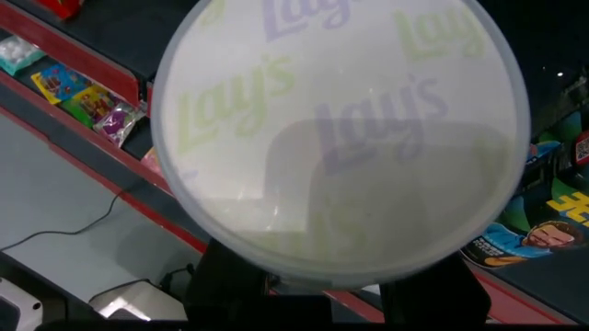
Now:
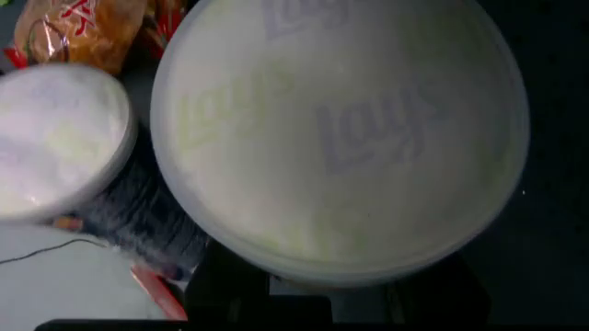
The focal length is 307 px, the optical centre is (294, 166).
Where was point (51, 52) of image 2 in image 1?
out of view
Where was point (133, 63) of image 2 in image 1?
out of view
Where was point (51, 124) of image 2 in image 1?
out of view
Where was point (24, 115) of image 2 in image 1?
out of view
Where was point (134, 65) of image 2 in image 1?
out of view
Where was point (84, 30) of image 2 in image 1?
out of view
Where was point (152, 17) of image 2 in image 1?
out of view
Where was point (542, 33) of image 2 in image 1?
out of view
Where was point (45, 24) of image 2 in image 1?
out of view
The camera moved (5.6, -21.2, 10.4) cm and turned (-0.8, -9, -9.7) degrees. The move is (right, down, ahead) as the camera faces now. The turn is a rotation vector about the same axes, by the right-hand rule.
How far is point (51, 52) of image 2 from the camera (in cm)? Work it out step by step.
Match in image 1: out of view, so can't triangulate
Depth ~ 34.1 cm
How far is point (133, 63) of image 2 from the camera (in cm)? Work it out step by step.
Match in image 1: out of view, so can't triangulate
Depth ~ 42.3 cm
